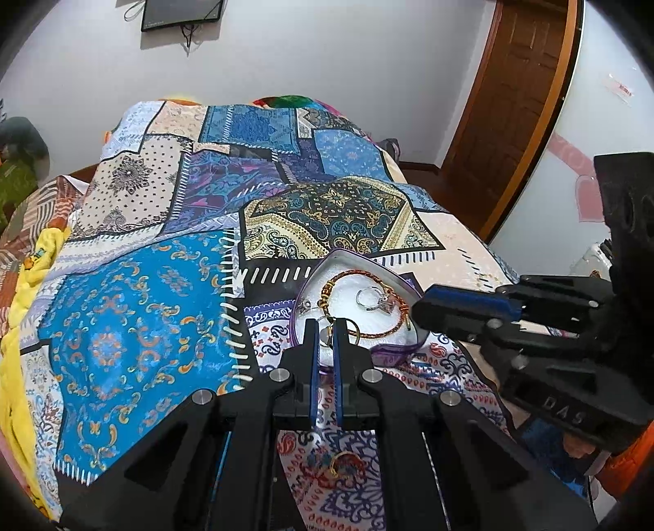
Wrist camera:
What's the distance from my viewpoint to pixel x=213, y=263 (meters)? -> Around 0.223 meters.
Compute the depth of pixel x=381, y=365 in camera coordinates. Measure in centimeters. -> Depth: 17.2 centimeters.
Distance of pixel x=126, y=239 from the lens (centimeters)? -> It's about 29.5 centimeters away.
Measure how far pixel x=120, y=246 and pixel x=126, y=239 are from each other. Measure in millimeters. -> They're about 23 millimeters apart.
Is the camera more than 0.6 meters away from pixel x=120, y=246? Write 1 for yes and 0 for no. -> 0
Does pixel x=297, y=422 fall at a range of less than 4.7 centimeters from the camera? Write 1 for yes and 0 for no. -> 0
